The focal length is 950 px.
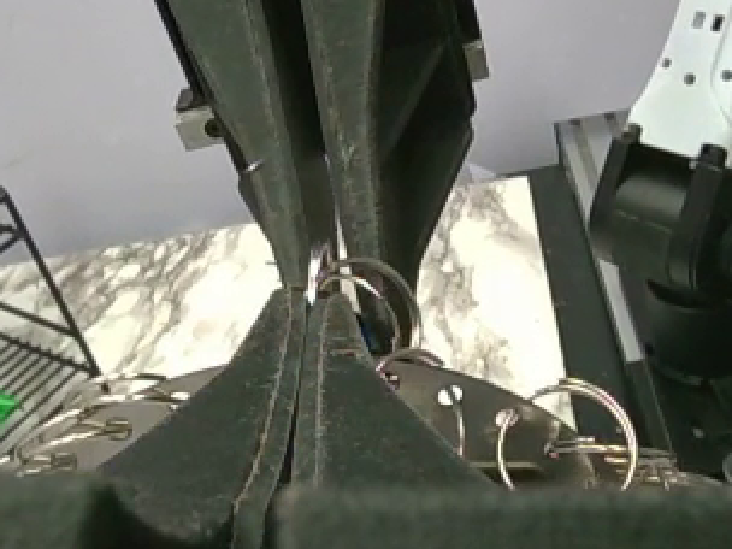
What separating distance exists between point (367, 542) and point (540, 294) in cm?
62.9

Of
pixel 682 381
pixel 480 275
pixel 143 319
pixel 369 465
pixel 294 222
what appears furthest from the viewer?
pixel 143 319

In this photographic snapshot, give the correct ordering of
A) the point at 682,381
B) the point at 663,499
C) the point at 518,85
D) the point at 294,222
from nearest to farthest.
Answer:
the point at 663,499 < the point at 294,222 < the point at 682,381 < the point at 518,85

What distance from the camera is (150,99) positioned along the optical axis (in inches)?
31.47

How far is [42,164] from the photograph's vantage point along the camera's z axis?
2.761 feet

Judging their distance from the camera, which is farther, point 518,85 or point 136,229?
point 136,229

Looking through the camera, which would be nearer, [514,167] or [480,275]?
[480,275]

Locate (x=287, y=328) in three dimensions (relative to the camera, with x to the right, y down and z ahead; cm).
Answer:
(-1.0, 0.7, 12.6)

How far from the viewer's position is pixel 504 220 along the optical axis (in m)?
0.73

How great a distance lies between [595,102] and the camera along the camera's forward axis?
79.6cm

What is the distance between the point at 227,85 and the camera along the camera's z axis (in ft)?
0.57

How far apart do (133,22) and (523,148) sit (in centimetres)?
34.8

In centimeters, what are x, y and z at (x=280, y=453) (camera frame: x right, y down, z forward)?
(-0.8, 1.6, 8.6)

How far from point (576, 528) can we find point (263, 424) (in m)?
0.06

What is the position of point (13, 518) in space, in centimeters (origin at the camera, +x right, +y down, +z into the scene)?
(-1.2, 0.9, 3.4)

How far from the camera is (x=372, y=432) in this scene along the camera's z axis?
0.09m

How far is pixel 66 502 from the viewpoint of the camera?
3.7cm

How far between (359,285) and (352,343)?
4.5cm

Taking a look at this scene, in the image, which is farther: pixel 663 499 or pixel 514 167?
pixel 514 167

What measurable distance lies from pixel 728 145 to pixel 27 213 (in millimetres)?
643

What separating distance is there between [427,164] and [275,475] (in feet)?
0.45

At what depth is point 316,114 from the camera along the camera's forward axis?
19.1 cm

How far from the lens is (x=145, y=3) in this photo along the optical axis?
74.8cm
